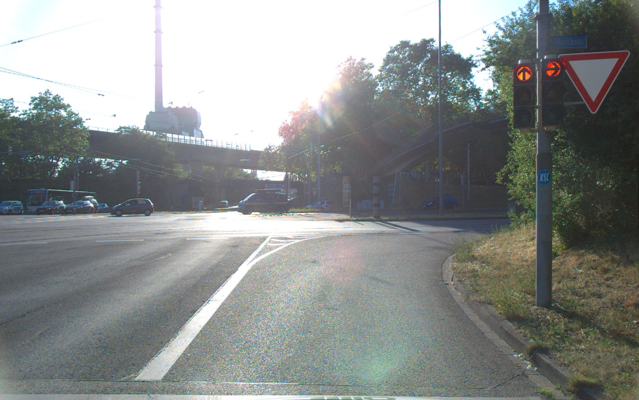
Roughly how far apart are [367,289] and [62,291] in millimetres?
4996

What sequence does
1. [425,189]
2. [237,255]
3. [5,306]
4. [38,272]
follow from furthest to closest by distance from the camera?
[425,189] > [237,255] > [38,272] > [5,306]

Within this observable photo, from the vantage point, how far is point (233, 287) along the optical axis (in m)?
9.04

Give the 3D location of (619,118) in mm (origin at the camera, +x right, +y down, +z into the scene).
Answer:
(4769, -1198, 8688)

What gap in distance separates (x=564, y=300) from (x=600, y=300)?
0.44 metres

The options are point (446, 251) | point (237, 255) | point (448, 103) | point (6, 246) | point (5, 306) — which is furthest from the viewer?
point (448, 103)

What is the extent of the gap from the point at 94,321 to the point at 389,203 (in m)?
68.3

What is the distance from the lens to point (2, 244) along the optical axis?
17.0 metres

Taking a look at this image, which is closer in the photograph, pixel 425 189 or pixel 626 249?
pixel 626 249

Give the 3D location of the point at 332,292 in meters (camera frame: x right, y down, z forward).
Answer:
(0.12, 1.47, 8.66)

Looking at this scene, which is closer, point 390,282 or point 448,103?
point 390,282

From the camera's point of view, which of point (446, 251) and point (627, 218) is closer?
point (627, 218)

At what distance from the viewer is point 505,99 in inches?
469

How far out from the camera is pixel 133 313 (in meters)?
7.06

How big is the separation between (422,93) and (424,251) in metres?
61.1

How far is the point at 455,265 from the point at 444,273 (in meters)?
0.35

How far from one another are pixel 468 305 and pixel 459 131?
37.9m

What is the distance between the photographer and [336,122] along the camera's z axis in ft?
252

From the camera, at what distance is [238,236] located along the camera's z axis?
19.9m

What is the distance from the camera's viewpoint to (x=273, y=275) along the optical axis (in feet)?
33.9

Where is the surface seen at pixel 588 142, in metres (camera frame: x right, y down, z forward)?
(4.69, -0.93, 9.55)

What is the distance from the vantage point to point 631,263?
27.5ft

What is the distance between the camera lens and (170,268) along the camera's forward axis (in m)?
11.4
